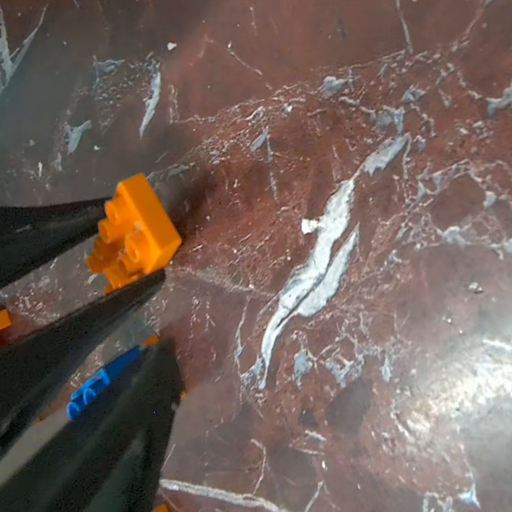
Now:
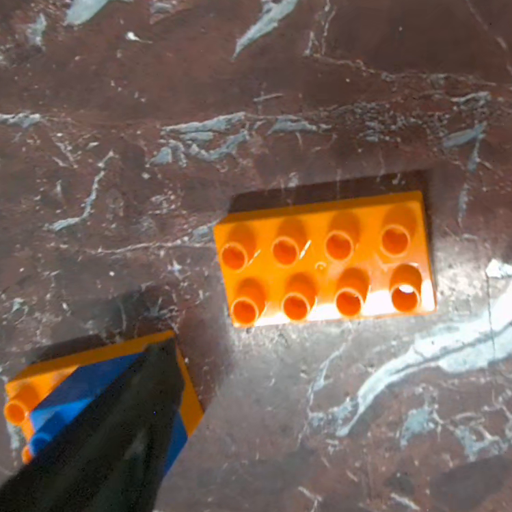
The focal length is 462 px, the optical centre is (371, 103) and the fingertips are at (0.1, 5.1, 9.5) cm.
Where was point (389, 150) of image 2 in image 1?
[226, 166]
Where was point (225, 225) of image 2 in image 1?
[165, 251]
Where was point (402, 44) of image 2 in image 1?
[212, 95]
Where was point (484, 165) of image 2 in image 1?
[276, 155]
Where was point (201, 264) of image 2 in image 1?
[159, 282]
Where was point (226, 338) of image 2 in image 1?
[183, 331]
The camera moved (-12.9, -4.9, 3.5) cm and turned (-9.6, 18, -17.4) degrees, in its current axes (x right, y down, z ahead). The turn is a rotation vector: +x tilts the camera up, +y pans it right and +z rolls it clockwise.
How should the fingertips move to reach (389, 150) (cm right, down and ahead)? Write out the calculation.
In image 1: (226, 166)
Lens distortion: small
Corrected for the turn = (226, 166) rotated by (9.6, -18, 17.4) degrees = (42, 14)
Disparity in x = 42 - 389 = -347 px
Pixels from centre = 42 - 371 = -329 px
Depth = (focal length × move right - pixels from centre × move ahead) / disparity = (462 × (-12.9) - (-329) × 3.5) / (-347) = (-5959.8 - (-1151.5)) / (-347) = -4808.3 / (-347) = 13.9 cm
Right of the camera = (x - centre x) × depth / focal length = (389 - 371) × 13.9 / 462 = 0.5 cm
Down from the camera = (y - centre y) × depth / focal length = (150 - 103) × 13.9 / 462 = 1.4 cm
From the fingertips = (right, down, depth) - fingertips = (0.5, 1.4, 13.9) - (0.1, 5.1, 9.5) = (0.4, -3.7, 4.4) cm
Between the fingers? no
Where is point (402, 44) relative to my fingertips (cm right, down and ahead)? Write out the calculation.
In image 1: (212, 95)
Lens distortion: small
Corrected for the turn = (212, 95) rotated by (9.6, -18, 17.4) degrees = (43, -75)
Disparity in x = 43 - 402 = -359 px
Pixels from centre = 43 - 371 = -328 px
Depth = (focal length × move right - pixels from centre × move ahead) / disparity = (462 × (-12.9) - (-328) × 3.5) / (-359) = (-5959.8 - (-1148)) / (-359) = -4811.8 / (-359) = 13.4 cm
Right of the camera = (x - centre x) × depth / focal length = (402 - 371) × 13.4 / 462 = 0.9 cm
Down from the camera = (y - centre y) × depth / focal length = (44 - 103) × 13.4 / 462 = -1.7 cm
From the fingertips = (right, down, depth) - fingertips = (0.9, -1.7, 13.4) - (0.1, 5.1, 9.5) = (0.8, -6.8, 3.9) cm
Between the fingers? no
